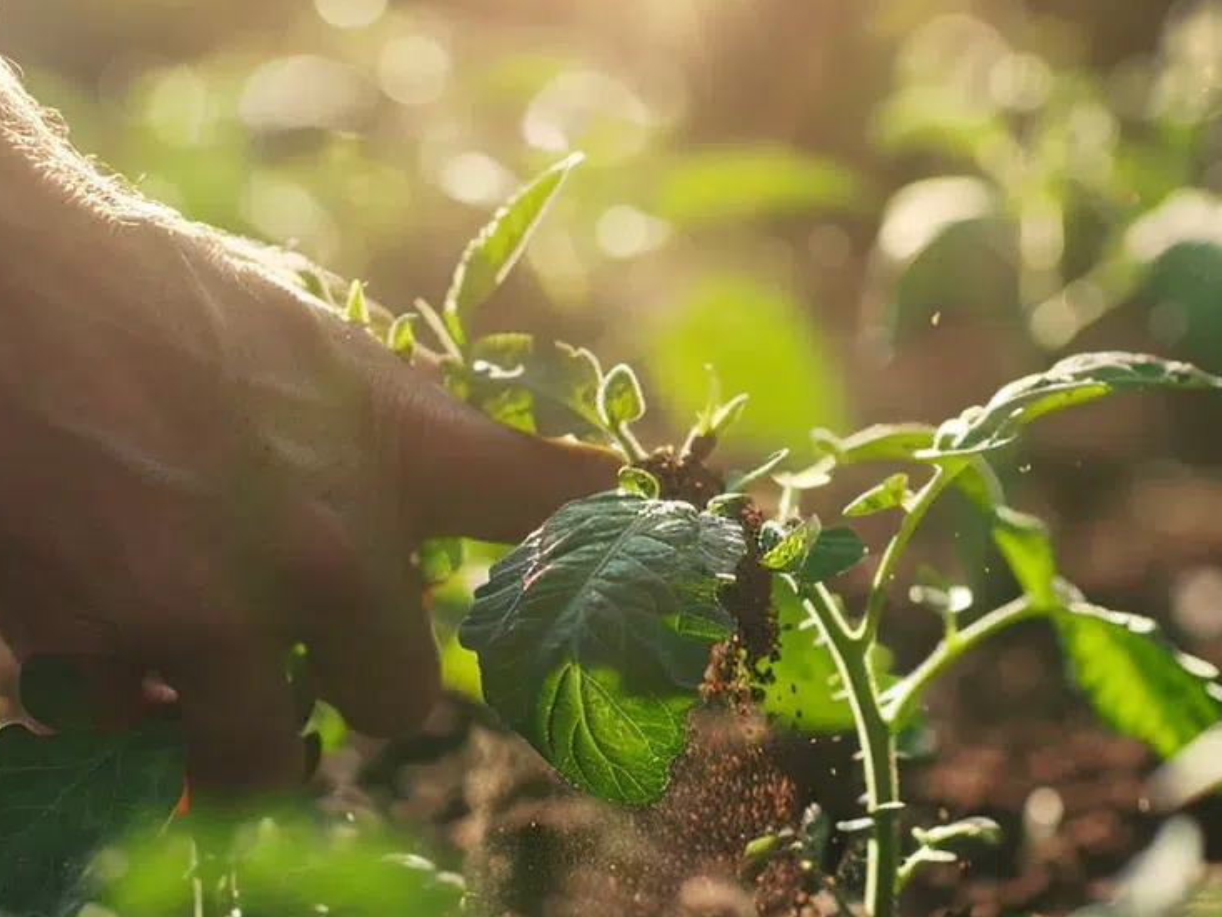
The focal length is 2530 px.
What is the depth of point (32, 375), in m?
0.582
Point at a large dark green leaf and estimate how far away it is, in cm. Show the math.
Position in the image: (604, 634)
Endpoints: (560, 771), (651, 501)
Apparent span = sqrt((651 - 560)**2 + (771 - 501)**2) = 285 px
Real span ~ 5.7 cm
Distance = focal length * real span / apparent span = 2530 * 5.7 / 285 = 50.6 cm
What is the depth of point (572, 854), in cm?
65.0
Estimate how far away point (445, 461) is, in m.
0.608
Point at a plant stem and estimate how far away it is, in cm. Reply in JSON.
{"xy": [871, 772], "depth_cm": 60.1}
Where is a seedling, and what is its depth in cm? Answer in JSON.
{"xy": [689, 534], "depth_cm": 51.6}
